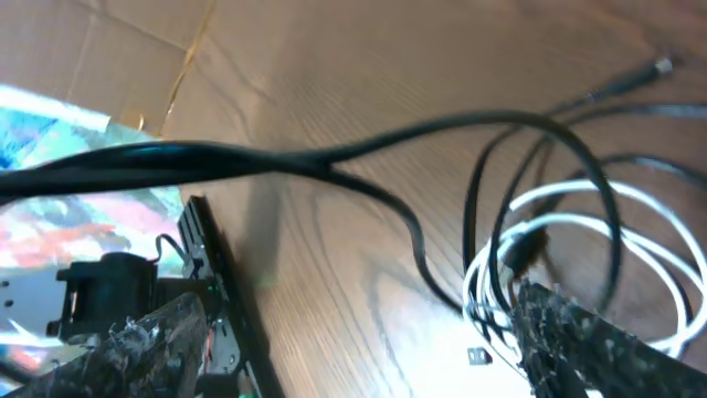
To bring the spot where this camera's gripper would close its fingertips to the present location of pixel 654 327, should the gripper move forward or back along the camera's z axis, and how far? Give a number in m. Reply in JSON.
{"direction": "forward", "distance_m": 0.072}

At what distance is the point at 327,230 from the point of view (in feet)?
1.136

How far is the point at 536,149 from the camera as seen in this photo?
221 mm

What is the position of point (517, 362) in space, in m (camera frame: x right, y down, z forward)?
(0.096, 0.095, 0.205)

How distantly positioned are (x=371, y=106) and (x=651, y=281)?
24.2cm

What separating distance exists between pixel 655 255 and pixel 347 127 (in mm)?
257

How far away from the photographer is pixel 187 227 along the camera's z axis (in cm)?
55.0

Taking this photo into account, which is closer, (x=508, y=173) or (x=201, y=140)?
(x=508, y=173)

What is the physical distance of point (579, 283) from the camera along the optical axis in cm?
19.1

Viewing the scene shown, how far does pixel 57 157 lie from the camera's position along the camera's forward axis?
2.598 ft

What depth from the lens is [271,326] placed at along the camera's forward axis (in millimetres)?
381

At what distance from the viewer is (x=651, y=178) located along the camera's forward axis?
17.8cm

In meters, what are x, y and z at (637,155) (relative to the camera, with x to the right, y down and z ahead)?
(0.149, -0.022, 0.184)

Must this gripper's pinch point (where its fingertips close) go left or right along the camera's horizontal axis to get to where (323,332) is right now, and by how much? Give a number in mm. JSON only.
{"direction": "left", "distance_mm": 24}

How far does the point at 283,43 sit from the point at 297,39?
3.5cm

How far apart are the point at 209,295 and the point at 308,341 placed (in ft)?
0.486

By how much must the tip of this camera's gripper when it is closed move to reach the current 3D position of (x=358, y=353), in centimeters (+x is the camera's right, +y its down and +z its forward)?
(0.7, 9.1, 19.5)

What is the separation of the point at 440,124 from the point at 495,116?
0.043 metres

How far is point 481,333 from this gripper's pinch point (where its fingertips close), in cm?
16.0

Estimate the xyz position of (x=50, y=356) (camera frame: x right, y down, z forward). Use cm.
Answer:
(-25.3, 13.4, 29.9)

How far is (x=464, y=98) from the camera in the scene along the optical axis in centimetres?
26.4

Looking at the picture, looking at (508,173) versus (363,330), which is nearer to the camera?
(508,173)

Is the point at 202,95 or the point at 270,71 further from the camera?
the point at 202,95

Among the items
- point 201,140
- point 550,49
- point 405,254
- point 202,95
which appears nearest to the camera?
point 550,49

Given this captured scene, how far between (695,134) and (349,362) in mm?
265

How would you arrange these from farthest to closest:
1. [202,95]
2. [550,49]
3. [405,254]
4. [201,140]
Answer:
[202,95], [201,140], [405,254], [550,49]

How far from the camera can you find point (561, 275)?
0.198 metres
